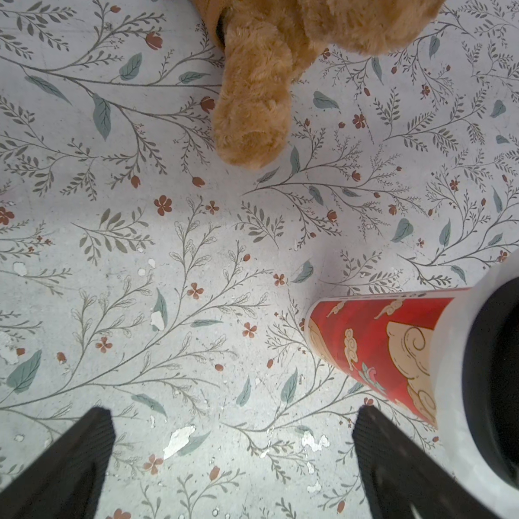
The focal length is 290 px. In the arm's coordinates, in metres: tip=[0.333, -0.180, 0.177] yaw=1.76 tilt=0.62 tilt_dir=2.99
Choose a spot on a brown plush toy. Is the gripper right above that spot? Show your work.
Brown plush toy: pixel (276, 35)
Where the gripper would land: (195, 339)
Offset right in the image ≈ 0.057 m
Offset up in the image ≈ 0.232 m
Image right, in the arm's axes = (cos(yaw), sin(yaw)) = (cos(1.76), sin(1.76)) = (-0.188, 0.982)
Image up, in the arm's axes = (-sin(yaw), cos(yaw)) = (-0.982, -0.188)
Move = offset right × image right + offset up × image up = 0.057 × (-0.188, 0.982) + 0.232 × (-0.982, -0.188) = (-0.239, 0.012) m
Goal = tip + move = (0.333, -0.180) + (-0.239, 0.012) = (0.094, -0.168) m
Length of the move = √((-0.239)² + 0.012²) = 0.239 m
Lined up (within 0.02 m)? 0.239 ≥ 0.02, so no
